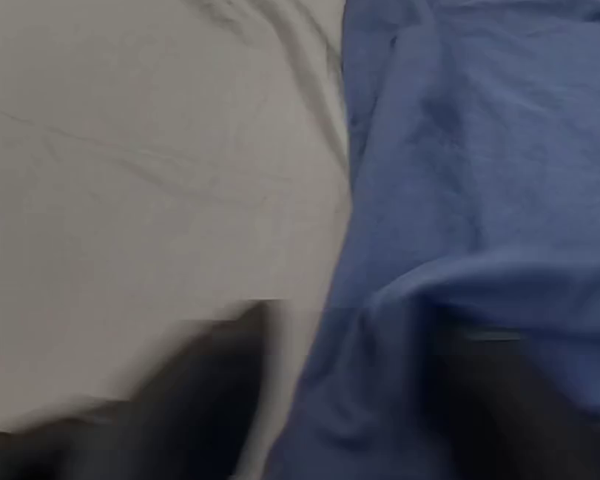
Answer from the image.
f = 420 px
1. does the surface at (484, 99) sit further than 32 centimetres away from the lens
no
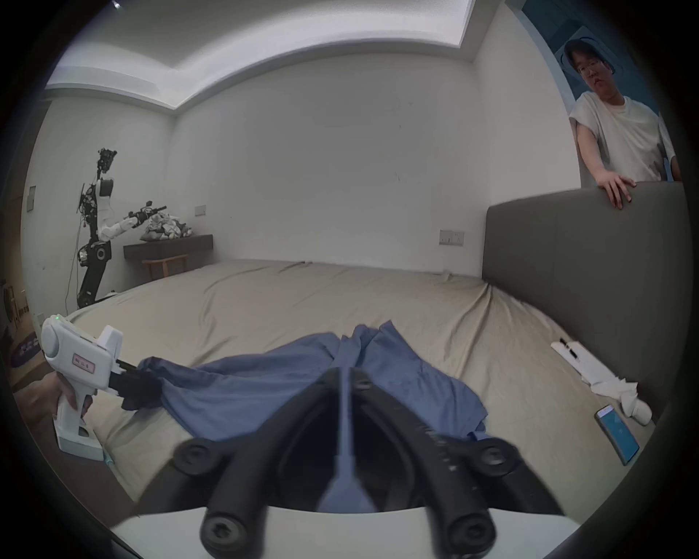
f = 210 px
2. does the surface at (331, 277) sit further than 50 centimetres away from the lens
yes
